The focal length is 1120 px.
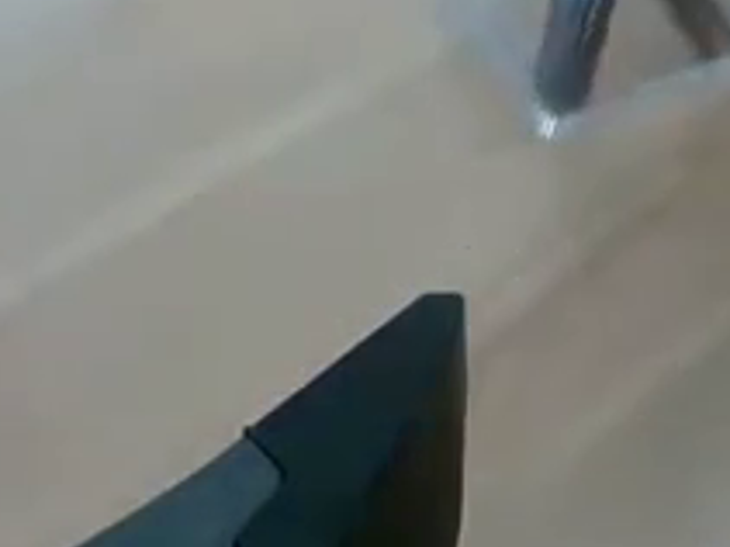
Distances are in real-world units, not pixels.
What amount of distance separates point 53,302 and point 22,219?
0.020 metres

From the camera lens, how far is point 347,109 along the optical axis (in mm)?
254

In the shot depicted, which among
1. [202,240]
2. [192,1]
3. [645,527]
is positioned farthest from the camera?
[192,1]

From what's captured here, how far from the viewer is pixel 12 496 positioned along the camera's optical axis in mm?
222

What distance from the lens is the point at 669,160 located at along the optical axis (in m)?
0.249

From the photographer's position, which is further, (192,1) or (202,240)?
(192,1)

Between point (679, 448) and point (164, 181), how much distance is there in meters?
0.121

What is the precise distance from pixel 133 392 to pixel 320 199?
0.055 metres

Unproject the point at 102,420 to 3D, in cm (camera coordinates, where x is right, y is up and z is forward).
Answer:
(-4.9, -2.7, 22.8)

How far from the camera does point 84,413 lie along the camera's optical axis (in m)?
0.228

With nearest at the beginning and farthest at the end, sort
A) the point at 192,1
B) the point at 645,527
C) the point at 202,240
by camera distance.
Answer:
the point at 645,527
the point at 202,240
the point at 192,1

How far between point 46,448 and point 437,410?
0.511 feet

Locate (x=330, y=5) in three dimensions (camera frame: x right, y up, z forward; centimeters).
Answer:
(-0.8, 6.3, 26.4)

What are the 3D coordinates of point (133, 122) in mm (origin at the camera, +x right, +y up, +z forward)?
(-49, 33, 252)

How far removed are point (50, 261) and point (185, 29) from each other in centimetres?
6.1

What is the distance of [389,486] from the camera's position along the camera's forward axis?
71 millimetres

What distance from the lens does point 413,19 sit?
10.35 inches

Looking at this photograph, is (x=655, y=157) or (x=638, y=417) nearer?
(x=638, y=417)

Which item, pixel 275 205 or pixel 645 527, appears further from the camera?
pixel 275 205

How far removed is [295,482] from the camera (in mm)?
70

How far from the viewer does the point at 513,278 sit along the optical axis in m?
0.239

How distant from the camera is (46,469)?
224 millimetres

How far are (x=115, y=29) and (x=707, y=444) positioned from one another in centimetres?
15.9
